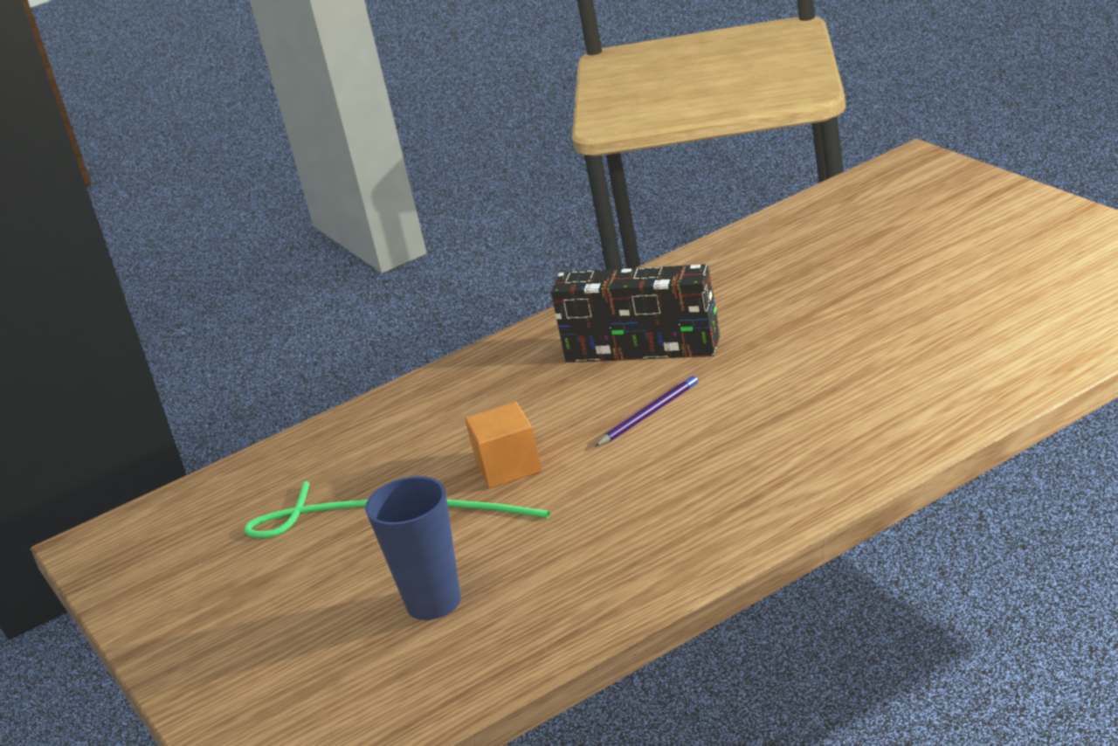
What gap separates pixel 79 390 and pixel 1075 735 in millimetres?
1494

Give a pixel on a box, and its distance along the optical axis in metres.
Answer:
(636,314), 1.828 metres

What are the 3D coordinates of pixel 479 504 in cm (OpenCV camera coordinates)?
(-7.5, 12.4, 166.8)

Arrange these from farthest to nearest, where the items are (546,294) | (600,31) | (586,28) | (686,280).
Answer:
(600,31) → (546,294) → (586,28) → (686,280)

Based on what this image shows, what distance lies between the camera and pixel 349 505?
171.1 centimetres

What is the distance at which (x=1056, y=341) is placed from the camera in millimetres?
1740

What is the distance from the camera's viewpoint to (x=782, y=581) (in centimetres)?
153.0

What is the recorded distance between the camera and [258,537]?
1696 mm

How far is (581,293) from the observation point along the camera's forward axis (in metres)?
1.830

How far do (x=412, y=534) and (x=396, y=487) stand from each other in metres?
0.065

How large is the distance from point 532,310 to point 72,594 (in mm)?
1761

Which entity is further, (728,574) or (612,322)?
(612,322)

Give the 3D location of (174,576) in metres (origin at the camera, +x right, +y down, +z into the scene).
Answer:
(-0.363, 0.192, 1.668)

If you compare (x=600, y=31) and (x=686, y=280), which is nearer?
(x=686, y=280)

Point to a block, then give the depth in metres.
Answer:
[503,445], 1.680 metres

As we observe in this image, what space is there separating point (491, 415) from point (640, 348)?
0.215 metres

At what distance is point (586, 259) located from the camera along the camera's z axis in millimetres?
3500

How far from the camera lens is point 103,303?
2622mm

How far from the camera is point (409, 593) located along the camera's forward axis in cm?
152.4
